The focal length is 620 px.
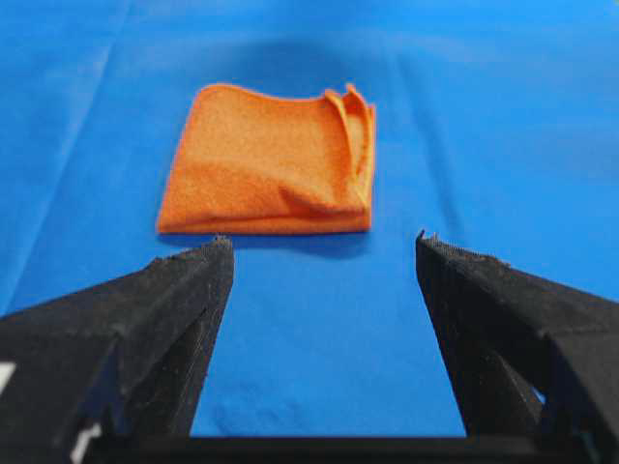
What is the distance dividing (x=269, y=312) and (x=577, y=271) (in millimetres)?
193

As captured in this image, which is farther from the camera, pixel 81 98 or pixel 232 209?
pixel 81 98

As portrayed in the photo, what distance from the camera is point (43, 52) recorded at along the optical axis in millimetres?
590

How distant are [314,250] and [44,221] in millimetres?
188

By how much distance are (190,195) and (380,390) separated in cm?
18.2

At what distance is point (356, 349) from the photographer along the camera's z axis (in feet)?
1.132

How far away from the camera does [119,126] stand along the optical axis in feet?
1.647

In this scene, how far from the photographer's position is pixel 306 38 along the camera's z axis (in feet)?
1.961

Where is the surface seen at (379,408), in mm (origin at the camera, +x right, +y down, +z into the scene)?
(42, 94, 319)

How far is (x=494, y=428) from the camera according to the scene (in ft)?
0.379

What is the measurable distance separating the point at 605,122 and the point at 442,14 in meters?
0.215

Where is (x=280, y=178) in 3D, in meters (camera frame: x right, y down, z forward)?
(-0.012, -0.033, 0.408)

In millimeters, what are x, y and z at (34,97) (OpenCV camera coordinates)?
(-231, -114, 535)

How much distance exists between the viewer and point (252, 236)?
0.410m

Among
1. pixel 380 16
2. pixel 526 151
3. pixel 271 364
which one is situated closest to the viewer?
pixel 271 364

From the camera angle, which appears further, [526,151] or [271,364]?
[526,151]

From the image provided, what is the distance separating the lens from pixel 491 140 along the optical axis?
47.7 centimetres

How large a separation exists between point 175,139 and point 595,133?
330 mm

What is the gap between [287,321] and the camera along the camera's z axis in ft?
1.180

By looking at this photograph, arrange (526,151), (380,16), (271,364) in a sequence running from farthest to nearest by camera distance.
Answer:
(380,16) → (526,151) → (271,364)

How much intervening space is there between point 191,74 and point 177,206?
0.626ft

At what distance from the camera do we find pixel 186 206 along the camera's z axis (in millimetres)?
409
